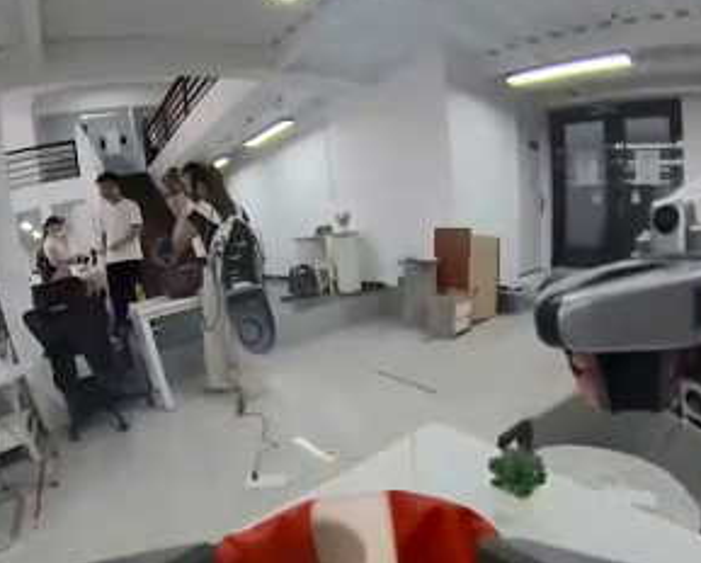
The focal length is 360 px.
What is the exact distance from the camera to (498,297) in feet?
13.252

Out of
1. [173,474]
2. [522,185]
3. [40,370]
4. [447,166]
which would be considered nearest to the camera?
[173,474]

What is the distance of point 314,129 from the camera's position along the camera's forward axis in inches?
196.67

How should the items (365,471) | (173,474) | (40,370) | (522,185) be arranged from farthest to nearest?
(522,185)
(40,370)
(173,474)
(365,471)

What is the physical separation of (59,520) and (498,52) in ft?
17.235

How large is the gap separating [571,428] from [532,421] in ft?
0.397

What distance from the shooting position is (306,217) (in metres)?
5.410

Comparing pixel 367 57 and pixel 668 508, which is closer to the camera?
pixel 668 508

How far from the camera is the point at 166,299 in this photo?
260.1 centimetres

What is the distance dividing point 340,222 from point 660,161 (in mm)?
4133

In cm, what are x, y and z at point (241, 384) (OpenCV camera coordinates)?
(-84.2, 76.9, 263.4)

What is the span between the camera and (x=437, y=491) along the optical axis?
1.437 ft

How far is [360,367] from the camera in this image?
298.8cm

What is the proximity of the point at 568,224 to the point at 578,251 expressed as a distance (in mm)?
396

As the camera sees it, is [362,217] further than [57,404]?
Yes

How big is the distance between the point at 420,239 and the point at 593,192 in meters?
2.641

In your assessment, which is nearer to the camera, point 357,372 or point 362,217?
point 357,372

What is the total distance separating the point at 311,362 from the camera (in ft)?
10.428

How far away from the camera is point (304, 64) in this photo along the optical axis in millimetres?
3534

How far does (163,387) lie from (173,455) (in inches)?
25.54

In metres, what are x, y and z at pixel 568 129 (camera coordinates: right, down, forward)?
(2.951, -2.200, 4.602)

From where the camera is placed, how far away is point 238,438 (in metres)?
2.016

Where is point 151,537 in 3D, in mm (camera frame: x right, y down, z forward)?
(-886, 1073, 1206)
